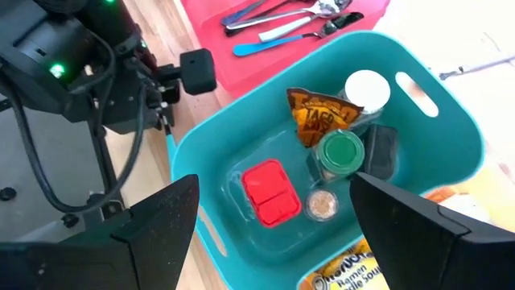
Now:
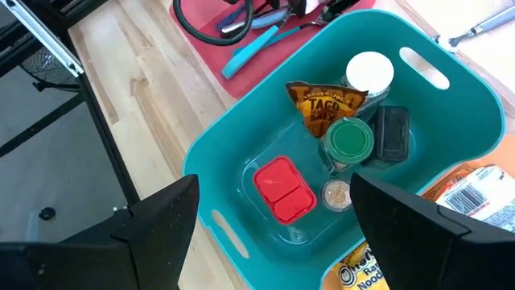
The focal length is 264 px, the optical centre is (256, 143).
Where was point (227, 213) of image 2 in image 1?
[210, 209]
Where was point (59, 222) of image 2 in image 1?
[18, 205]
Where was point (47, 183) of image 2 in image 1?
[13, 161]
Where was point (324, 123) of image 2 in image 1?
[316, 134]
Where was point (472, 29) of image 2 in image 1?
[460, 67]
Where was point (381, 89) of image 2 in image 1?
[375, 108]
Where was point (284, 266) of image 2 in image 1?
[260, 269]
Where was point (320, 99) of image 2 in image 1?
[317, 109]
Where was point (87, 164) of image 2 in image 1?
[60, 147]
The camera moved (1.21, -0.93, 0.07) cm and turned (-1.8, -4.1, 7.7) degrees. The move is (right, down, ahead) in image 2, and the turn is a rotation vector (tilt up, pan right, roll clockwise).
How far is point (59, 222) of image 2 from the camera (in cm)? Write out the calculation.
Match in image 1: (18, 205)
Lens distortion: small
Corrected for the turn = (18, 205) rotated by (1.8, 4.1, -7.7) degrees = (61, 221)
Parallax in x = 61 - 59 = 2 px, too small to triangulate
Depth: about 134.2 cm
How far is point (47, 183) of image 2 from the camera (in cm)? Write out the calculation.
Match in image 1: (13, 161)
Lens distortion: small
Corrected for the turn = (13, 161) rotated by (1.8, 4.1, -7.7) degrees = (50, 181)
Parallax in x = 50 - 47 = 3 px, too small to triangulate
Depth: about 143.2 cm
